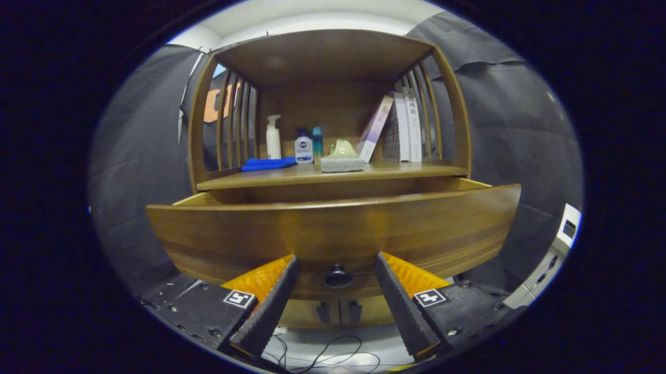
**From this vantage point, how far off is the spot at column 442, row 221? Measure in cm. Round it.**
13 cm

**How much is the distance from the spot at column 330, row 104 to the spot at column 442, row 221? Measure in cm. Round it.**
62 cm

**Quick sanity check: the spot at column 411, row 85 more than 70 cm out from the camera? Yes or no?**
no

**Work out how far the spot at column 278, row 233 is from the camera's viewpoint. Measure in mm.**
124 mm

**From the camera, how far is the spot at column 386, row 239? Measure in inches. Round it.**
5 in

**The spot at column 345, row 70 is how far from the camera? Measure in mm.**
422 mm

